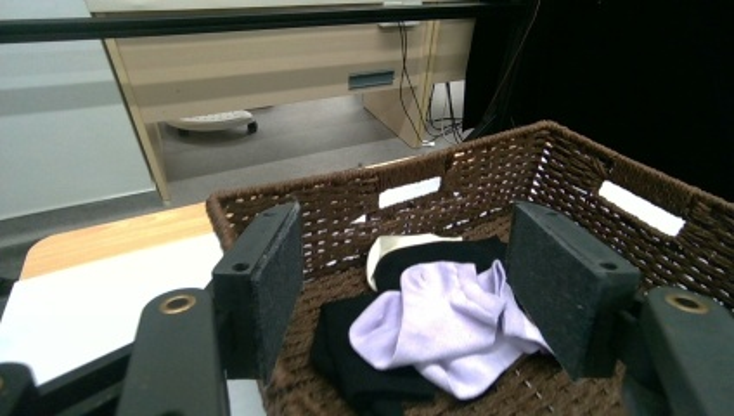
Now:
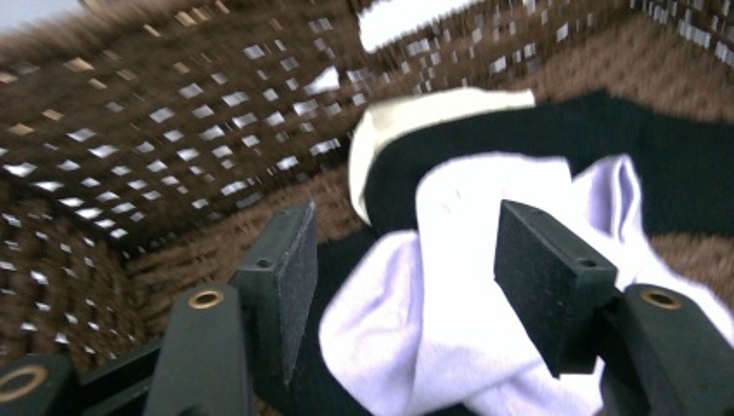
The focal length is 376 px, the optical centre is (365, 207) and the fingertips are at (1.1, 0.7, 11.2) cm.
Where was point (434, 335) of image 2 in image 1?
[406, 328]
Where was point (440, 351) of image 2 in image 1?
[408, 334]
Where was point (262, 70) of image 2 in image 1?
[335, 210]
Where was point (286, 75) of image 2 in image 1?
[345, 214]
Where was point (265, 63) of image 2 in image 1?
[337, 207]
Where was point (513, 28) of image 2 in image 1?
[451, 206]
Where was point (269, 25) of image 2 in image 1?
[344, 193]
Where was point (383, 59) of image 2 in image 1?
[387, 214]
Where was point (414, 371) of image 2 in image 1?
[395, 346]
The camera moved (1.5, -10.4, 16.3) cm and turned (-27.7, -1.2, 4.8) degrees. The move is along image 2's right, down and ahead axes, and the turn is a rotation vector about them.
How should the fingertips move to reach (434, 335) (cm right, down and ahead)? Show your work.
In image 1: (406, 328)
Lens distortion: small
Corrected for the turn = (406, 328) rotated by (27.7, 1.2, -4.8) degrees = (415, 138)
Disparity in y = 138 - 335 = -197 px
Pixels from centre = 138 - 207 = -69 px
Depth = (focal length * move down - pixels from centre * move ahead) / disparity = (376 * (-10.4) - (-69) * 16.3) / (-197) = (-3910.4 - (-1124.7)) / (-197) = -2785.7 / (-197) = 14.1 cm
Right of the camera = (x - centre x) * depth / focal length = (434 - 365) * 14.1 / 376 = 2.6 cm
Down from the camera = (y - centre y) * depth / focal length = (335 - 207) * 14.1 / 376 = 4.8 cm
From the fingertips = (right, down, depth) - fingertips = (2.6, 4.8, 14.1) - (1.1, 0.7, 11.2) = (1.5, 4.1, 2.9) cm
Would the fingertips close on that exact spot? no
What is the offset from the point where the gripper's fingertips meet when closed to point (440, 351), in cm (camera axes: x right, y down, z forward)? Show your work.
In image 1: (408, 334)
Lens distortion: small
Corrected for the turn = (408, 334) rotated by (27.7, 1.2, -4.8) degrees = (417, 143)
Disparity in y = 143 - 351 = -208 px
Pixels from centre = 143 - 207 = -64 px
Depth = (focal length * move down - pixels from centre * move ahead) / disparity = (376 * (-10.4) - (-64) * 16.3) / (-208) = (-3910.4 - (-1043.2)) / (-208) = -2867.2 / (-208) = 13.8 cm
Right of the camera = (x - centre x) * depth / focal length = (440 - 365) * 13.8 / 376 = 2.8 cm
Down from the camera = (y - centre y) * depth / focal length = (351 - 207) * 13.8 / 376 = 5.3 cm
From the fingertips = (right, down, depth) - fingertips = (2.8, 5.3, 13.8) - (1.1, 0.7, 11.2) = (1.7, 4.6, 2.6) cm
Would the fingertips close on that exact spot? no
